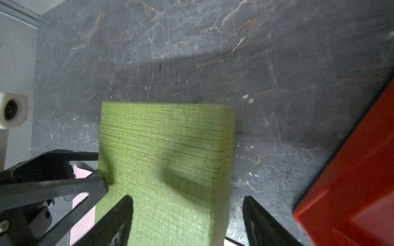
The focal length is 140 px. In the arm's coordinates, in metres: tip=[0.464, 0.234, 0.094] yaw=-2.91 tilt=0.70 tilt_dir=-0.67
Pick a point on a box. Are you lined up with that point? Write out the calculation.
Box: at (166, 149)
Spot straight below the gripper: (189, 199)
Gap right in the picture ≈ -0.019 m
Gap up in the picture ≈ 0.033 m
Picture right, in the arm's axes = (cos(yaw), sin(yaw)) = (cos(-2.91), sin(-2.91)) = (-0.973, -0.230)
Picture up, in the arm's axes = (-sin(yaw), cos(yaw)) = (0.230, -0.973)
Move = gap right · picture right + gap up · picture up = -0.019 · (-0.973, -0.230) + 0.033 · (0.230, -0.973) = (0.026, -0.028) m
Target = tip + move = (0.464, 0.234) + (0.026, -0.028) = (0.490, 0.206) m
Distance to move = √(0.026² + (-0.028)²) = 0.038 m
Lined up (within 0.02 m)? 0.038 ≥ 0.02, so no
